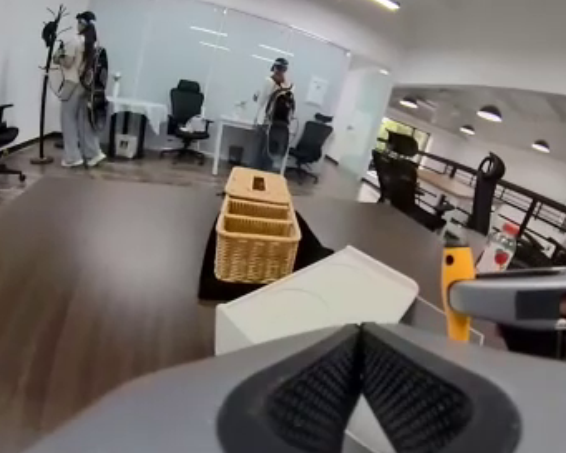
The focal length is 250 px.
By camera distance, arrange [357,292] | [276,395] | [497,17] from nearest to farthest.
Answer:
[276,395]
[357,292]
[497,17]

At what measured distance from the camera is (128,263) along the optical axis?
39.7cm

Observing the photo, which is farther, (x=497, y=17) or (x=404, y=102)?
(x=404, y=102)

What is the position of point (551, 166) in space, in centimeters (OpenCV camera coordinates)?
(356.1, -76.3, 206.6)

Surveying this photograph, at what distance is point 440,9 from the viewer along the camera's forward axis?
7.997 feet

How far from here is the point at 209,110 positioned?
3478mm

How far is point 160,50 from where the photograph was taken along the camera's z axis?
296.5 centimetres

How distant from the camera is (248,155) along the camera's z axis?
370.9cm

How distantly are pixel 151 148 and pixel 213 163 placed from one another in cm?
86.6

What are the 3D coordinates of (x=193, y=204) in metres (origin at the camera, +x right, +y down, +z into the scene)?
(-0.222, -0.051, 0.629)

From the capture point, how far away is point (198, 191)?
27.97 inches

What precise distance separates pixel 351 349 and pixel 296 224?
1.105ft

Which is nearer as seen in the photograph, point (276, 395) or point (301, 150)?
point (276, 395)

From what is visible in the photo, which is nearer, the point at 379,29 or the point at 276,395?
the point at 276,395

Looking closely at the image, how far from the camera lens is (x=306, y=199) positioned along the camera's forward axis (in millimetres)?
807

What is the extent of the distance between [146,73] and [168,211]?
3617mm

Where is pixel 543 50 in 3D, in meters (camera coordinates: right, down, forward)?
(2.573, -1.846, 1.289)

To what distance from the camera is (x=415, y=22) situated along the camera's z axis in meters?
3.031

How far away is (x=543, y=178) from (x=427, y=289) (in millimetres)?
3755

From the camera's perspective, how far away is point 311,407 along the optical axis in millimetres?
73

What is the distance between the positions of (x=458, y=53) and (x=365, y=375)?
406.4 cm

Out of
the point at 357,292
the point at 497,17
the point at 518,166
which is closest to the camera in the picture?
the point at 357,292

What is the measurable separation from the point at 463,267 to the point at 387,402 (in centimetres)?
12.7
